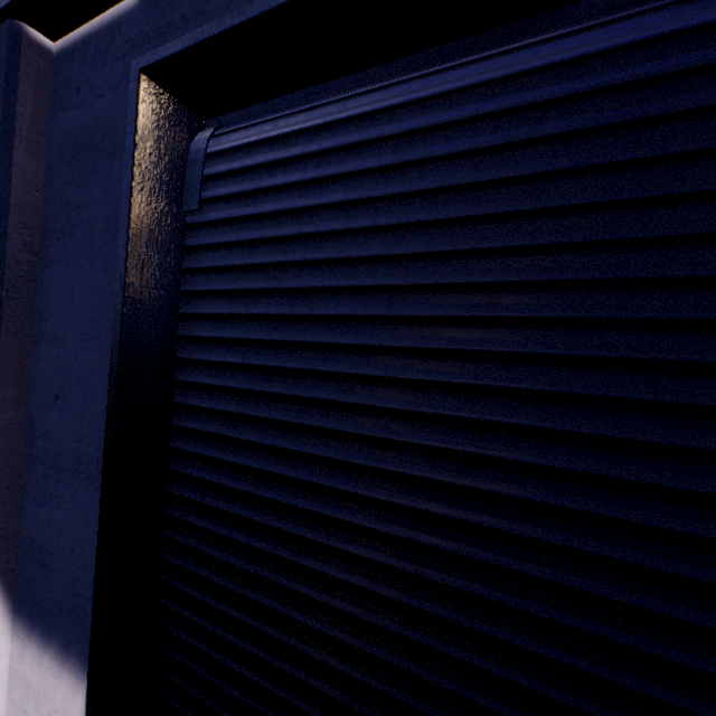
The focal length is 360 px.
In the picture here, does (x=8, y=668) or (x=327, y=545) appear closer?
(x=327, y=545)

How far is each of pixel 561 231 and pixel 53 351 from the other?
2.87 metres

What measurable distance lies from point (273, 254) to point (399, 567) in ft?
5.30

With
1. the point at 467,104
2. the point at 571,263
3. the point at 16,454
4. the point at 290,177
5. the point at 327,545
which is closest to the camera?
the point at 571,263

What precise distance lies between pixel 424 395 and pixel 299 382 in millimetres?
641

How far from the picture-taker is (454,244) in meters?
1.48

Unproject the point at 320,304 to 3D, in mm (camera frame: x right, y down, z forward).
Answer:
(-184, -260, 1754)

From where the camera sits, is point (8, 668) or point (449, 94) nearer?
point (449, 94)

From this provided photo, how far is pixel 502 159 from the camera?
4.62 ft

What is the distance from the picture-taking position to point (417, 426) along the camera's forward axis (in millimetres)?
1521

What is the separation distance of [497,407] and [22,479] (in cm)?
300

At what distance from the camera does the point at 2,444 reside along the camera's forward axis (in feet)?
7.48

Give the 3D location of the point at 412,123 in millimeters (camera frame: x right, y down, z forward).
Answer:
(239, -1033, 1577)

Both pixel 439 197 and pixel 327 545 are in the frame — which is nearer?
pixel 439 197

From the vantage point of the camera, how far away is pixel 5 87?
2.22 metres

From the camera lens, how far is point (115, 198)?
203 centimetres

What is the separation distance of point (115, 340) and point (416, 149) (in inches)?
70.3

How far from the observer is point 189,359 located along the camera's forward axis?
2141mm

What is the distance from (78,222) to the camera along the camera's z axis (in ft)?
7.18

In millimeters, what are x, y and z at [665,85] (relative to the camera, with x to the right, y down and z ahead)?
(1024, -908, 1193)

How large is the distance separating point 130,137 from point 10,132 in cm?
103

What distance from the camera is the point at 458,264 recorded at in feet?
4.83

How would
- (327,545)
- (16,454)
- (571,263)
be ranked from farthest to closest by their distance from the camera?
(16,454) → (327,545) → (571,263)
